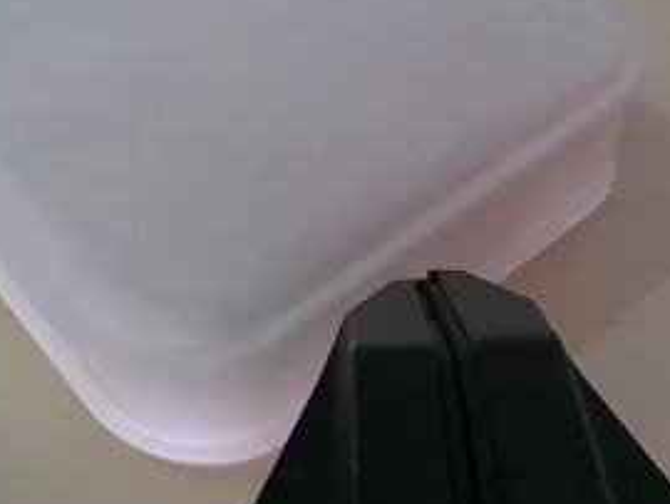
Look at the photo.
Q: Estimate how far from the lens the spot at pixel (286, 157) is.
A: 0.104 m.
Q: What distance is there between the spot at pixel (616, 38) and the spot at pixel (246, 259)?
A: About 0.055 m.
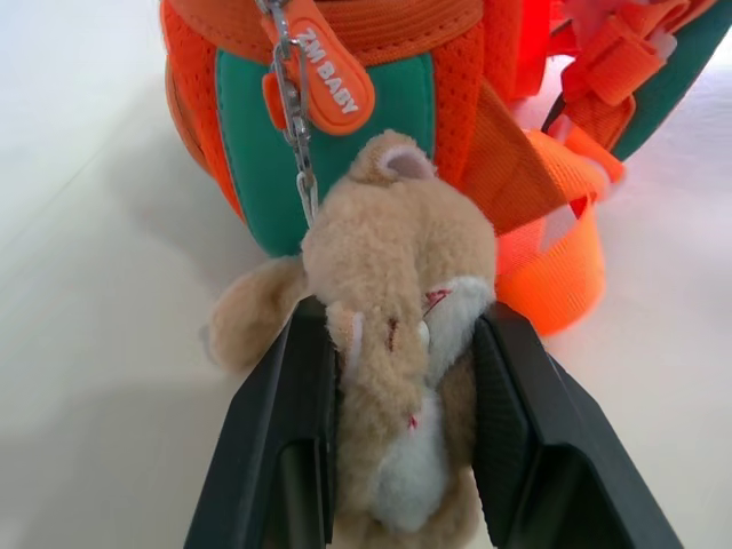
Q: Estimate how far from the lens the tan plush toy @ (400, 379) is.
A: 0.070 m.
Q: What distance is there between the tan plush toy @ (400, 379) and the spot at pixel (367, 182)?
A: About 0.038 m.
